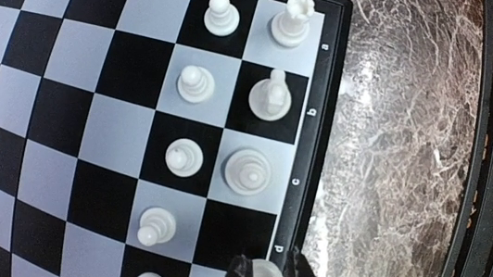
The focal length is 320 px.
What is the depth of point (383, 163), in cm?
15.7
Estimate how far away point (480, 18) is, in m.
0.178
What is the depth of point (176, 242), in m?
0.127
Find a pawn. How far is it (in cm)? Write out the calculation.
Position in the image: (221, 15)
Edge pixels: (208, 29), (232, 4)
Span in pixels = sqrt((232 - 208)^2 + (29 - 4)^2) = 35 px
Physical span ≈ 1.5 cm
Depth = focal length * physical span / span in pixels = 320 * 1.5 / 35 = 13.7 cm
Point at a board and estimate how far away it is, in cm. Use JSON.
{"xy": [88, 32], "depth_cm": 13.7}
